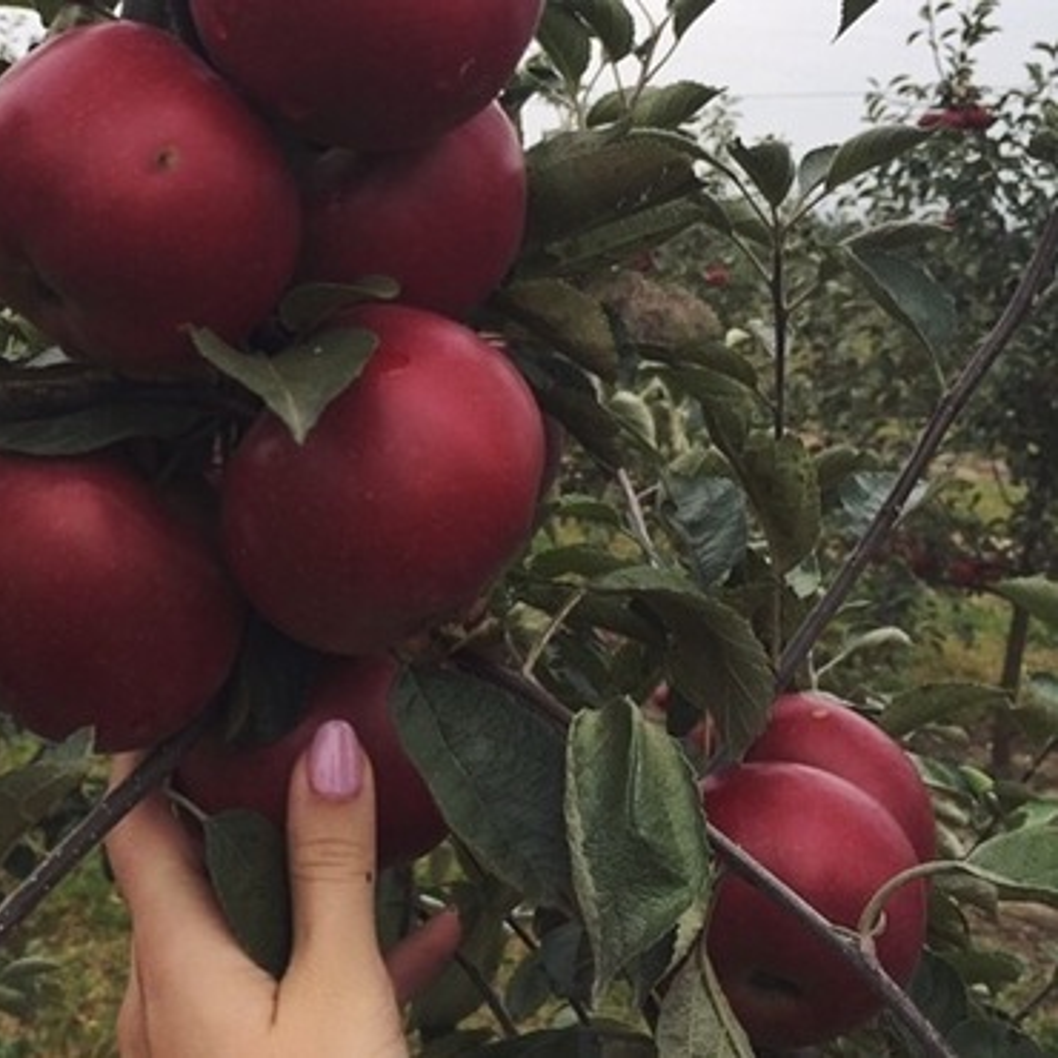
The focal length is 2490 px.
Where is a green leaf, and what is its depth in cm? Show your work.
Position in the image: (633, 836)
Edge pixels: (621, 704), (644, 953)
Span in the image = √((644 − 621)² + (953 − 704)²) = 250 px
Actual span ≈ 5.6 cm
Distance = focal length × actual span / span in the image = 2490 × 5.6 / 250 = 55.8 cm
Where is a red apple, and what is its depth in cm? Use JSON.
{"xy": [124, 198], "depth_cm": 54.9}
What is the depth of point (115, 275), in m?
0.550
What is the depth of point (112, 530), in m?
0.583
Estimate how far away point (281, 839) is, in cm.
62.5
